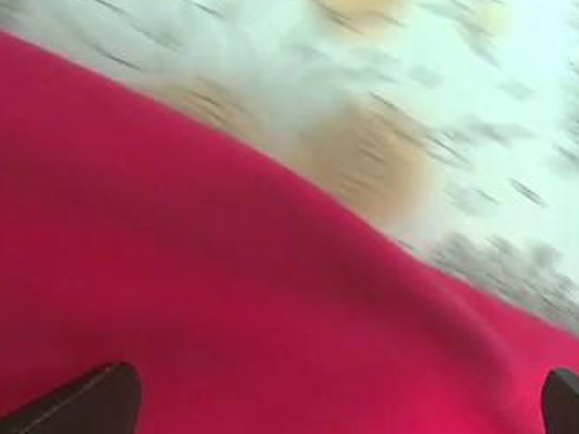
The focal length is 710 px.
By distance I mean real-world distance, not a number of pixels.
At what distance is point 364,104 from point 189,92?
36mm

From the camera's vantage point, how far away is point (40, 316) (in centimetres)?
13.6

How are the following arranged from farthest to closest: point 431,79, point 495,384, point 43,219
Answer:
1. point 495,384
2. point 431,79
3. point 43,219

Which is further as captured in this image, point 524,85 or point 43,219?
point 524,85

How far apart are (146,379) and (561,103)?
114 millimetres

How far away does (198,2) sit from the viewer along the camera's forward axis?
0.132 meters

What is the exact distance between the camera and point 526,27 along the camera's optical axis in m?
0.154

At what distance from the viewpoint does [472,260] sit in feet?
0.563

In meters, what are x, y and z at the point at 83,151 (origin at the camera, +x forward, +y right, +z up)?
(0.128, -0.036, 0.011)

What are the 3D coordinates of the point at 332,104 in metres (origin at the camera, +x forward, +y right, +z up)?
(0.147, 0.009, 0.023)

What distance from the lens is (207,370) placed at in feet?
0.510

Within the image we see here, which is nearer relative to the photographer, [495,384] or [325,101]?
[325,101]

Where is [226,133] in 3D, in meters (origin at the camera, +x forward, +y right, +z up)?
(0.142, -0.012, 0.016)

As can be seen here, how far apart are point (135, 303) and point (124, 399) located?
1.9 centimetres

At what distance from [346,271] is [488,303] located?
0.044 metres

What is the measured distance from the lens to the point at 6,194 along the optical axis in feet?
0.414

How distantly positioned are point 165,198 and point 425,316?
6.8cm

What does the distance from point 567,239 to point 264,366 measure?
0.086 meters

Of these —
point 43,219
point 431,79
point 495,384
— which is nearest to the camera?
point 43,219

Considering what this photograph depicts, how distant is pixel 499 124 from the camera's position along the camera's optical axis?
16.1 centimetres

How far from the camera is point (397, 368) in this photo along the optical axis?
6.70 inches

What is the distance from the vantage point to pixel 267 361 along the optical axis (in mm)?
160
